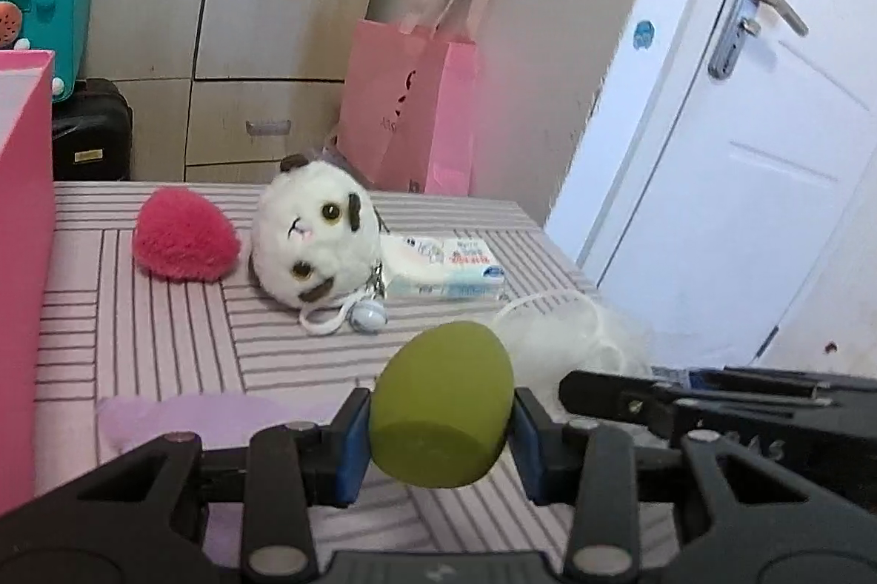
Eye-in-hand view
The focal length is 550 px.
- which is smaller irl, the green egg-shaped makeup sponge or the white plush dog
a: the green egg-shaped makeup sponge b: the white plush dog
- a: the green egg-shaped makeup sponge
- To get to the red fluffy ball in this view, which way must the green egg-shaped makeup sponge slide, left or right?
a: right b: left
- b: left
- which direction does the white plush dog need to be dragged to reach the red fluffy ball, right or left?
a: left b: right
- a: left
